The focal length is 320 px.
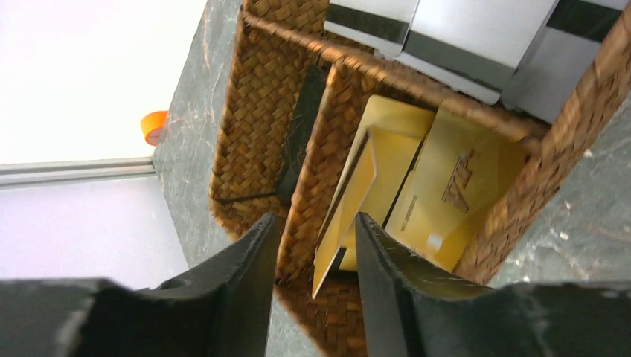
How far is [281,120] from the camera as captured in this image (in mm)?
272

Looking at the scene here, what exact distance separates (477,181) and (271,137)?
16.8 centimetres

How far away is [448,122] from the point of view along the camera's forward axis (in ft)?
0.58

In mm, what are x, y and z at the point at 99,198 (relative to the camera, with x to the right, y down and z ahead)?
(-404, 36, 582)

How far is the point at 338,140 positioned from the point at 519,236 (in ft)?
0.36

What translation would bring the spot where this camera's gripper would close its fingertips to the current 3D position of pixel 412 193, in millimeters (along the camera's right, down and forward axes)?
(58, -10, 47)

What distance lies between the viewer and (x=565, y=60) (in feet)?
0.46

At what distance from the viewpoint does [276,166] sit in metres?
0.29

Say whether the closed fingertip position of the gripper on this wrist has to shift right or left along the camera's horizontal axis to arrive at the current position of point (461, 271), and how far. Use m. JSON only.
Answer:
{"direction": "right", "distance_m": 0.055}

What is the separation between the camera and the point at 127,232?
1.901ft

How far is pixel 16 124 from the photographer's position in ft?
1.52

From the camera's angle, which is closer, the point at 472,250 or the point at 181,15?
the point at 472,250

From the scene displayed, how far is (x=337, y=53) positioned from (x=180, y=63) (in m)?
0.42

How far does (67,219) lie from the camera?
537mm

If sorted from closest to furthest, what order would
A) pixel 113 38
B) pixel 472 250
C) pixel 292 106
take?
1. pixel 472 250
2. pixel 292 106
3. pixel 113 38

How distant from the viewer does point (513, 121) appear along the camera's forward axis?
106 mm

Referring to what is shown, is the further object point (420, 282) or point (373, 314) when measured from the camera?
point (373, 314)

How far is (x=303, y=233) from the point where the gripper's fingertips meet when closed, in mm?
57

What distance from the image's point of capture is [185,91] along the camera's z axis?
46.2 centimetres

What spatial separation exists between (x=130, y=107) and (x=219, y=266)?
0.54 metres

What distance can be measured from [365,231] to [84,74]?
50.2cm

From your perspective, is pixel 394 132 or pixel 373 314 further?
pixel 394 132

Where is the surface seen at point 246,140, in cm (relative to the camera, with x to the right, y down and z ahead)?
(-5.9, -3.1, 25.7)

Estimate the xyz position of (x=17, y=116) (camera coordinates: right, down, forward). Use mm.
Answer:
(-430, -89, 452)

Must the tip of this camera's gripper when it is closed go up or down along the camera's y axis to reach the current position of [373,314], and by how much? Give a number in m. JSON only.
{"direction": "down", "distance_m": 0.020}

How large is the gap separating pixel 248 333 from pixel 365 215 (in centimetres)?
7.1

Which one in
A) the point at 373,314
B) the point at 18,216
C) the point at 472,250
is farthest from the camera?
the point at 18,216
